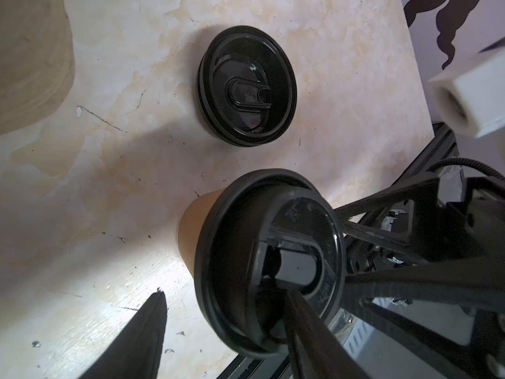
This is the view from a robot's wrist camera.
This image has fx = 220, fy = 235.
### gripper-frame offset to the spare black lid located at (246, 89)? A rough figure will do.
23 mm right, 72 mm up and 147 mm forward in the hand's frame.

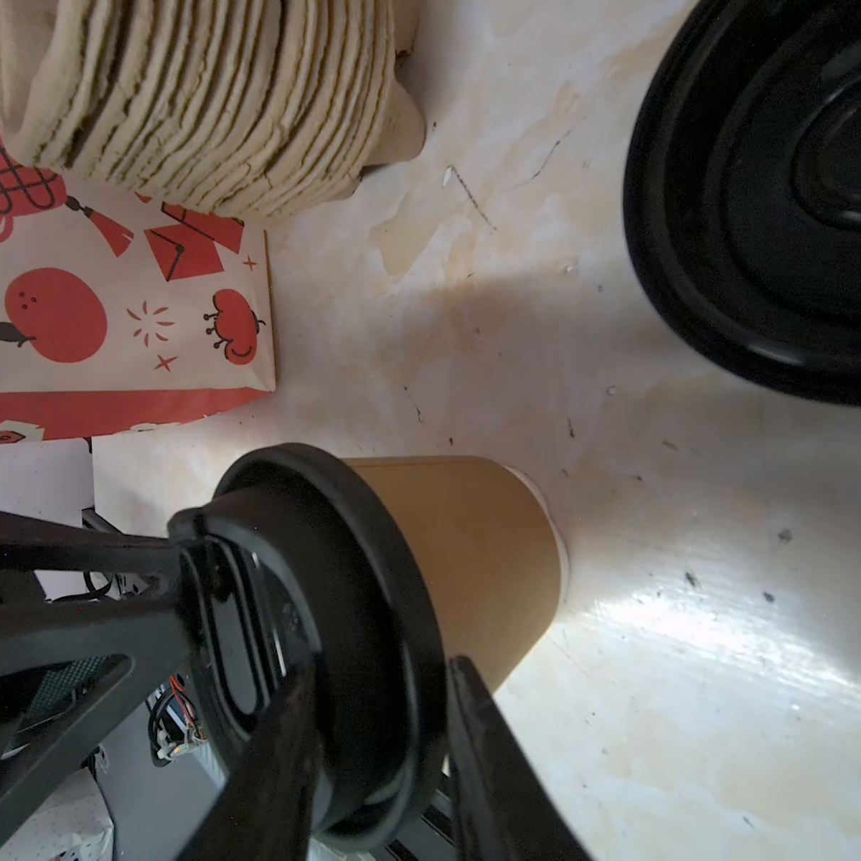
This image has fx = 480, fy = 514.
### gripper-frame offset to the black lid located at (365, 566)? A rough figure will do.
4 mm left, 18 mm up and 13 mm forward in the hand's frame.

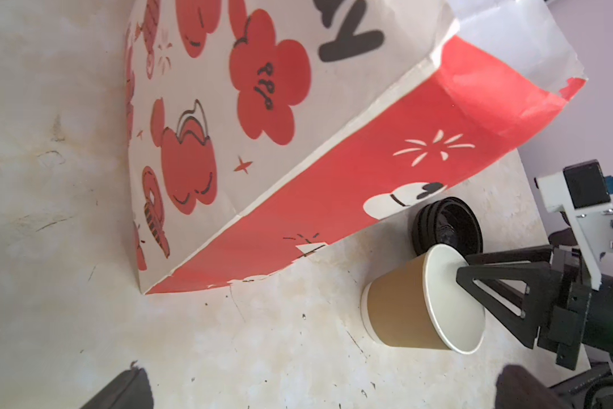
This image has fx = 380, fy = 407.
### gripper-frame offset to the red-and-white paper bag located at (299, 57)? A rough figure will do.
5 mm left, 66 mm up and 55 mm forward in the hand's frame.

